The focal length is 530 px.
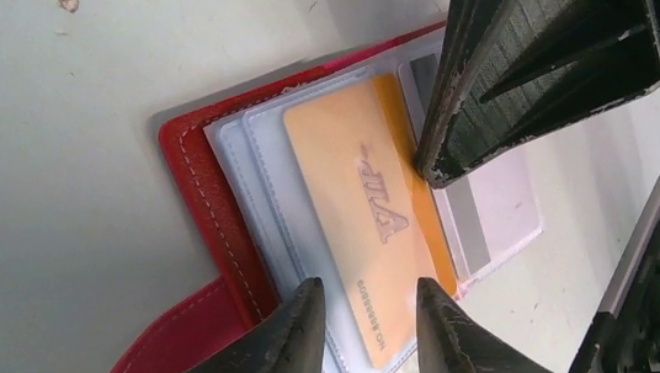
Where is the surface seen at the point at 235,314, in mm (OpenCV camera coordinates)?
(-25, 34, 142)

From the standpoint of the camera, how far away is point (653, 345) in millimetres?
333

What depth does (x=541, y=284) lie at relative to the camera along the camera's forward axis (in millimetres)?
267

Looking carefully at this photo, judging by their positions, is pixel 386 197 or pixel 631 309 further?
pixel 631 309

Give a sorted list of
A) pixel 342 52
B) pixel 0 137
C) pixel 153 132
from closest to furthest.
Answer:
pixel 0 137, pixel 153 132, pixel 342 52

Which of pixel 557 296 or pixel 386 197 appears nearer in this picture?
pixel 386 197

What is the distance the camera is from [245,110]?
0.14 metres

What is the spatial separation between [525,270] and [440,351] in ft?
0.60

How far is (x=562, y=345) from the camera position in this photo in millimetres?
279

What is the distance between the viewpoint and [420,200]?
18.6 cm

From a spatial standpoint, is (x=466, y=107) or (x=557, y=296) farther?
(x=557, y=296)

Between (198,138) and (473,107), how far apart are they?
0.08 metres

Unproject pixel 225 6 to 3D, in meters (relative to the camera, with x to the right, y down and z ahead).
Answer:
(-0.028, -0.049, 0.152)

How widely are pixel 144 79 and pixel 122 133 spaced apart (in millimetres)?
15

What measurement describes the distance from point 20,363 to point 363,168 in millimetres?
103

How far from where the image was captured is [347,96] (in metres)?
0.17

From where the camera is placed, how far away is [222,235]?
14.0cm

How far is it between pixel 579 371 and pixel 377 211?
0.668 ft

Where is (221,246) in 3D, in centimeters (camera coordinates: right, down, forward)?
(-2.8, 1.6, 13.9)

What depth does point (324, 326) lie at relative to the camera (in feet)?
0.46

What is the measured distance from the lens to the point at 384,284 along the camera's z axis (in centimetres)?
16.9

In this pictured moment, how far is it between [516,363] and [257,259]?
8.1 centimetres

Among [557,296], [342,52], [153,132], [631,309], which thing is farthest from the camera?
[631,309]
